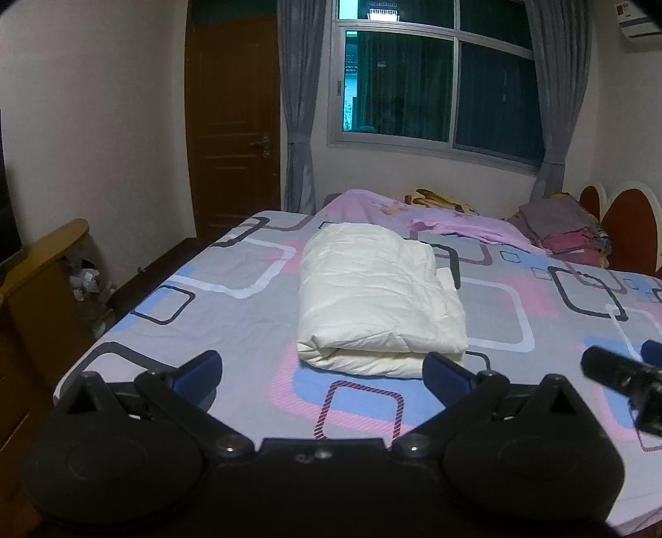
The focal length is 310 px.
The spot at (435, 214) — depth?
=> 1.10m.
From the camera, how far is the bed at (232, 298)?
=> 0.56m.
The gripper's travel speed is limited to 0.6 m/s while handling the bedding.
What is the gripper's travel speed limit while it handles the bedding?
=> 0.6 m/s
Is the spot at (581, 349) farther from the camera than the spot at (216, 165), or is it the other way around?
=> The spot at (216, 165).
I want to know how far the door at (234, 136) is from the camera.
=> 2.07m.
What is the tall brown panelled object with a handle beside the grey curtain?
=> It is a door.
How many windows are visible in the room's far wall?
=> There is one window in the far wall.
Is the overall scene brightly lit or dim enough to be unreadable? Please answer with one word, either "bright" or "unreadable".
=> Bright
